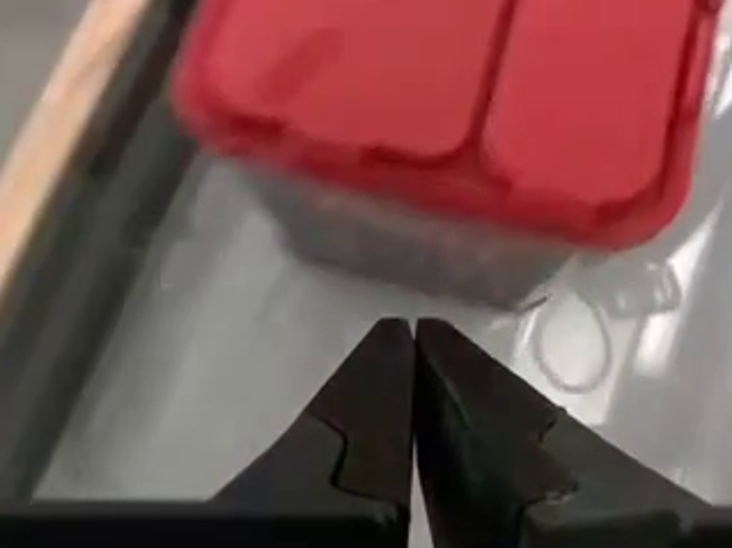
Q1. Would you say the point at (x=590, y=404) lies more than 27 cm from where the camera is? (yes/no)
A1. No

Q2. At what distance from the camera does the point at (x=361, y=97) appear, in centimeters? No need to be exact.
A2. About 9 cm

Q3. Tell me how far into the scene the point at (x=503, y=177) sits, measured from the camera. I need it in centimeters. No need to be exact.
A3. About 9 cm

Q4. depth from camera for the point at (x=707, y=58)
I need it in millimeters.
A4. About 92 mm

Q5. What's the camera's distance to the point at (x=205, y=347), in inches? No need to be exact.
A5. About 7 in

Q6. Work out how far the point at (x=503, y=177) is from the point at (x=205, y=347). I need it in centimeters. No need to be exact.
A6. About 11 cm

